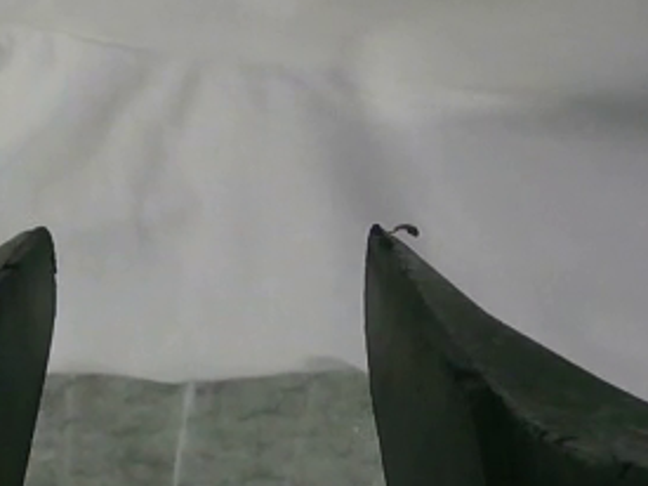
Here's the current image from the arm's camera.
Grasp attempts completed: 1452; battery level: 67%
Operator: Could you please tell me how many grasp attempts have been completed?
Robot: 1452 grasp attempts
Operator: Say the depth of the spot at (642, 270).
Robot: 193 millimetres.
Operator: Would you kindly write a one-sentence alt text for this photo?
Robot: Two dark gripper fingers point towards a pale, softly creased cloth lying on a mottled green surface.
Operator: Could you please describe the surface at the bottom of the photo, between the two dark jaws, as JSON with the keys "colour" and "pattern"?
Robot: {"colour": "greyish green", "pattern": "mottled, with a pale line"}
Operator: What's the distance from my viewpoint to the white cloth at (243, 53)?
Robot: 208 millimetres.
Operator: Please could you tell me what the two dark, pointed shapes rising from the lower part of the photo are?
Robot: The gripper's fingers
